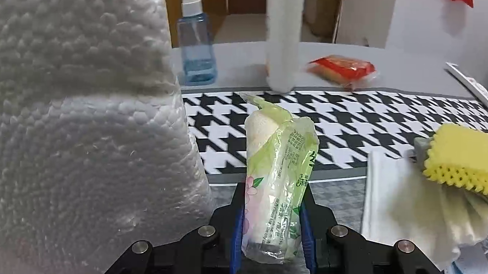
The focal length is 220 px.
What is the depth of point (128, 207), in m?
0.063
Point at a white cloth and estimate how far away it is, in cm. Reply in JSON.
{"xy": [426, 211], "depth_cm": 14.1}
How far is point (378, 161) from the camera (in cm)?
18.4
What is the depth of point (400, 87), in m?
0.286
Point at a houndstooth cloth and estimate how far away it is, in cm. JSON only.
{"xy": [361, 114], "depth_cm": 23.4}
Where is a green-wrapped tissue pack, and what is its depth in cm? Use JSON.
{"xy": [278, 183], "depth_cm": 10.0}
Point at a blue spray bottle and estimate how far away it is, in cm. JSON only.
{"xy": [195, 38], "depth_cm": 23.4}
